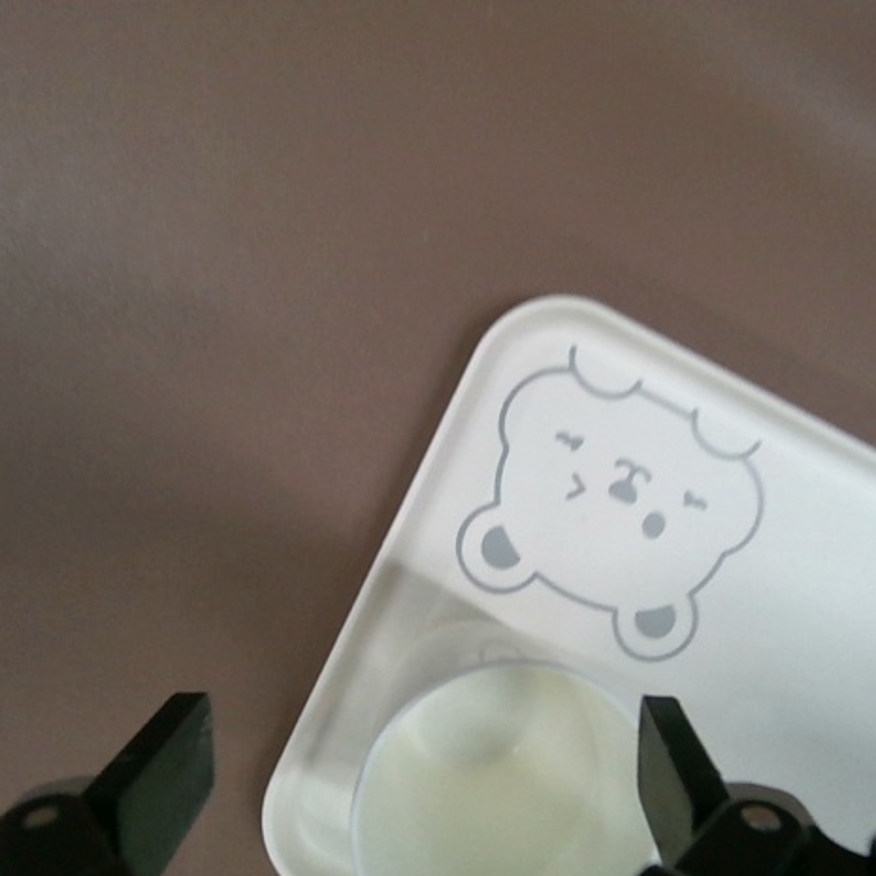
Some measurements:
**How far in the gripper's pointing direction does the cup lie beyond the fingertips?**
6.8 centimetres

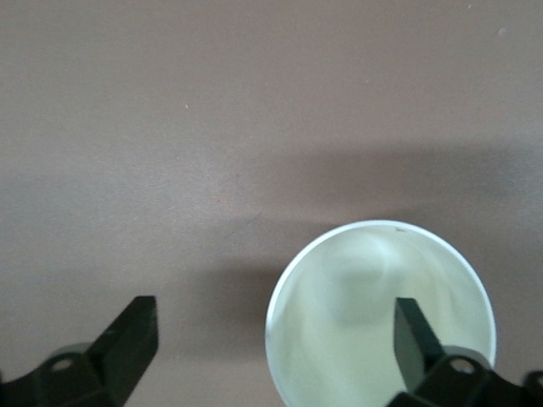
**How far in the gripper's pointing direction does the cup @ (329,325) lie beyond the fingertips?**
4.4 centimetres

